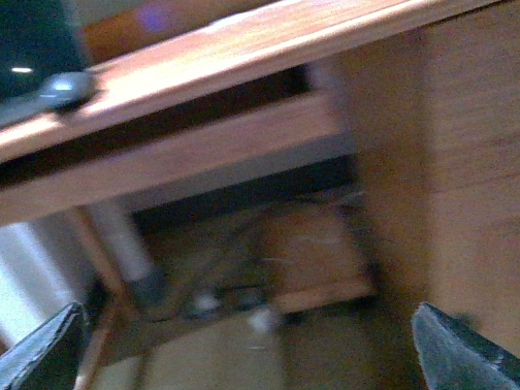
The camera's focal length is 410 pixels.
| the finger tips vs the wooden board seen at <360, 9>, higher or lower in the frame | Lower |
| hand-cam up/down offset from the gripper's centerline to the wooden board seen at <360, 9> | Up: 54 millimeters |
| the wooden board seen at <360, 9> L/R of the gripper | Right |
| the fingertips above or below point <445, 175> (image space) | Below |
